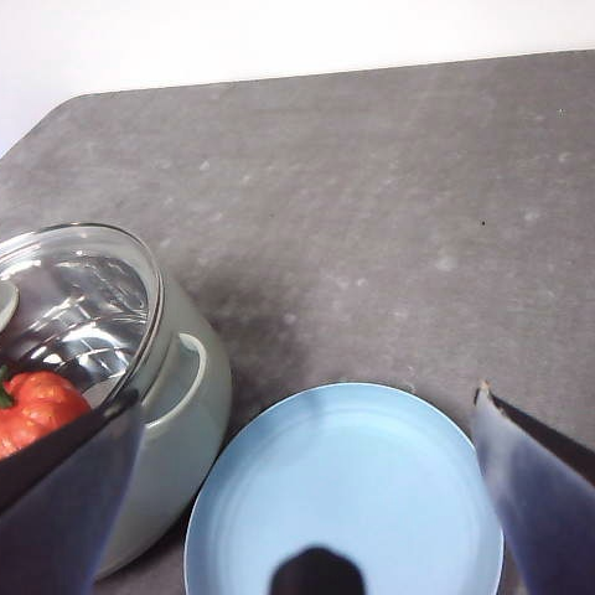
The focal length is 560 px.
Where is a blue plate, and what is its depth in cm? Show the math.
Pixel: (357, 471)
Endpoints: (343, 383), (343, 557)
Span in pixels = 557 − 383 = 174 px
True span ≈ 11.5 cm
Distance = focal length × true span / span in pixels = 560 × 11.5 / 174 = 37.0 cm
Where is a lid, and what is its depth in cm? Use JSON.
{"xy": [63, 300], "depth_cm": 47.0}
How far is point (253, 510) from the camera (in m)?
0.391
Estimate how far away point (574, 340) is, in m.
0.404
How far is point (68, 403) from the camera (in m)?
0.382
